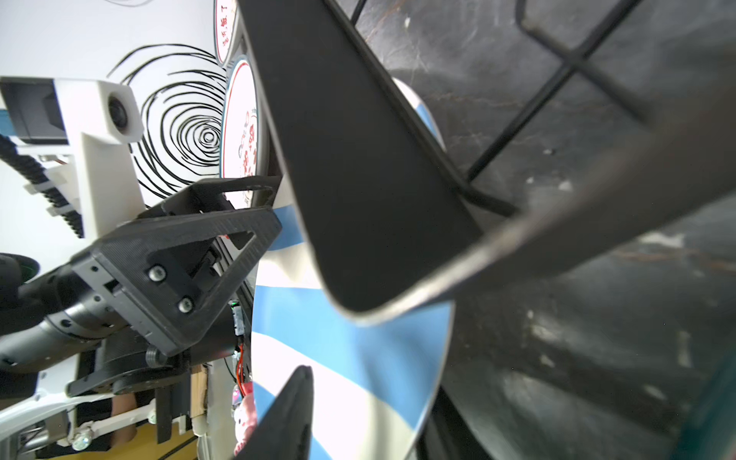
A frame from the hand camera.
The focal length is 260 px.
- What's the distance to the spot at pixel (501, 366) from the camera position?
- 8.9 cm
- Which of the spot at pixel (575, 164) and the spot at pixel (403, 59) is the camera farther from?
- the spot at pixel (403, 59)
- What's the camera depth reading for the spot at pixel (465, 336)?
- 9.9 cm
